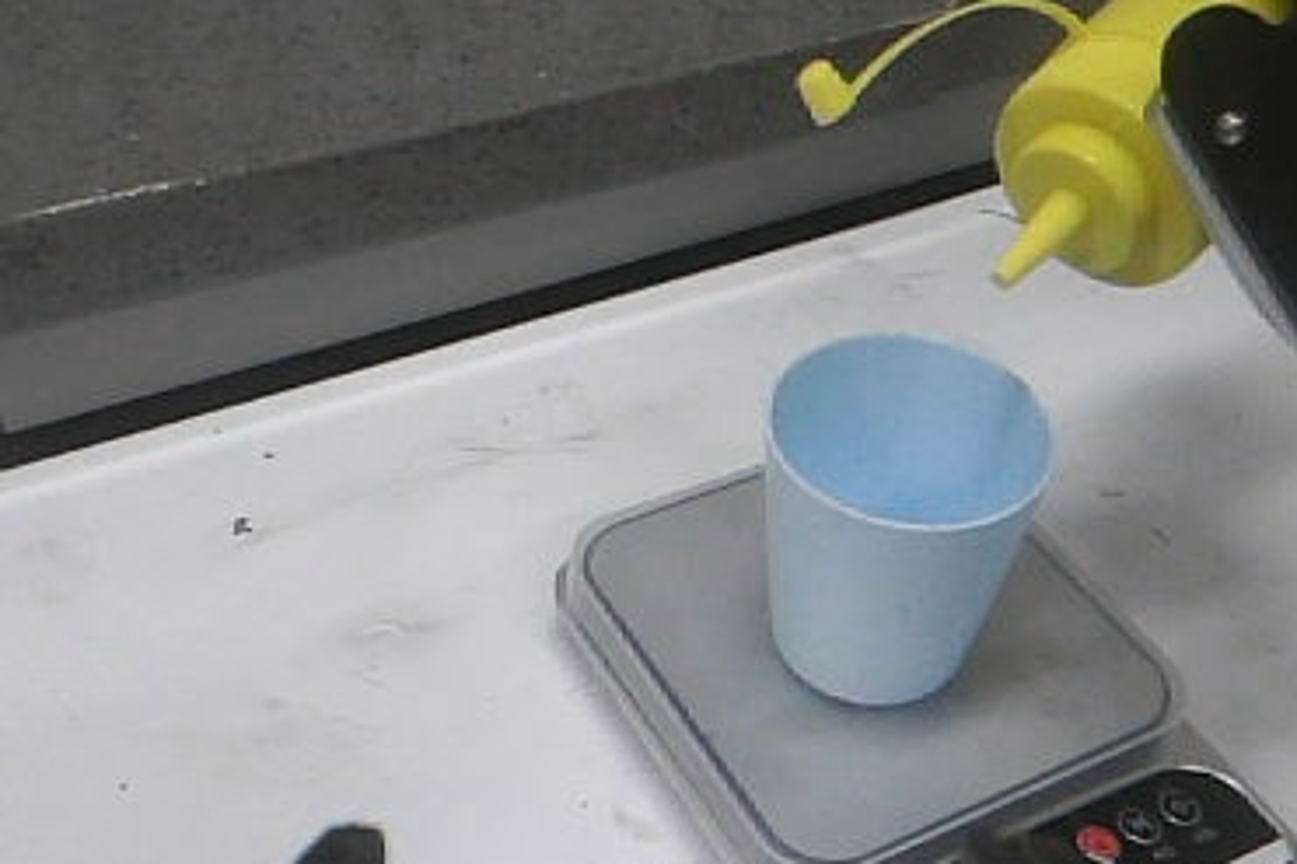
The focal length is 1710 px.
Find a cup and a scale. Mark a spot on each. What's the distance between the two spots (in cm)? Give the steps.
Cup: pixel (903, 470), depth: about 48.1 cm
Scale: pixel (833, 809), depth: about 45.3 cm
Difference in the image plane: about 9.4 cm
Depth difference = 48.1 - 45.3 = 2.8 cm
Straight-line distance = sqrt(difference in the image plane^2 + depth difference^2) = sqrt(9.4^2 + 2.8^2) = 9.8 cm
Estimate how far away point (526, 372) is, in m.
0.63
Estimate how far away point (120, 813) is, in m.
0.48
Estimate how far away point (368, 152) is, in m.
0.57
